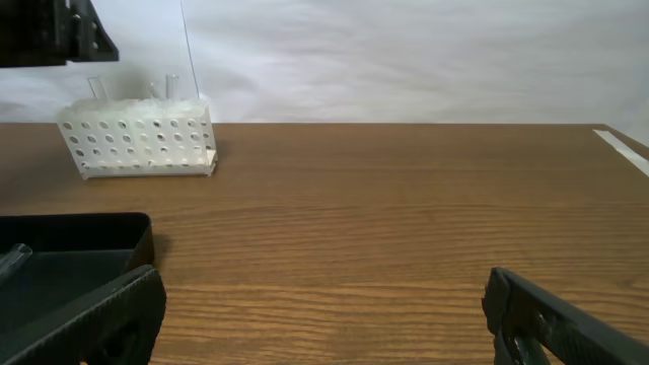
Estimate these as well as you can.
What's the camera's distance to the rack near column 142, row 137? approx. 43.4 cm
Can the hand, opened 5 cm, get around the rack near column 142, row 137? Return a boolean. false
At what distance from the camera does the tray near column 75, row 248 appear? approx. 33.6 cm
